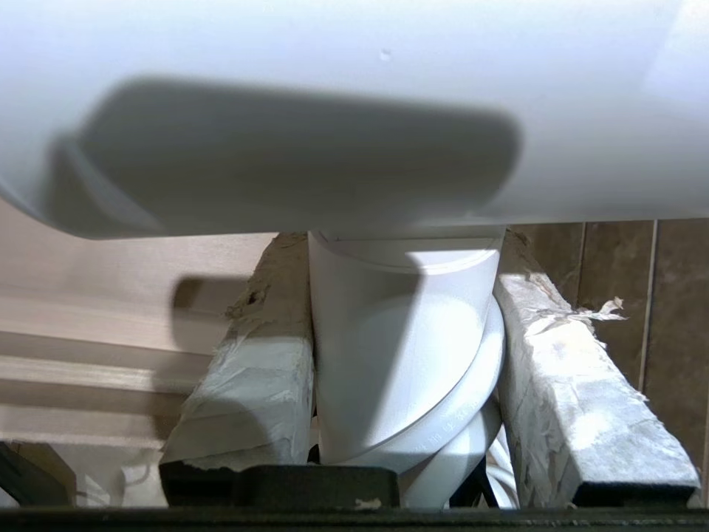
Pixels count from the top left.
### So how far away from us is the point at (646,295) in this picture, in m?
0.393

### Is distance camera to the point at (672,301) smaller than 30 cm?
no

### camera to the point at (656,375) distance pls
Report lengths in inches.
14.6

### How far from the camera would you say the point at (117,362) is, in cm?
44.9

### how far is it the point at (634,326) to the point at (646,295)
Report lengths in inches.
1.1

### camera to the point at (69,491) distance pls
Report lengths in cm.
68.1

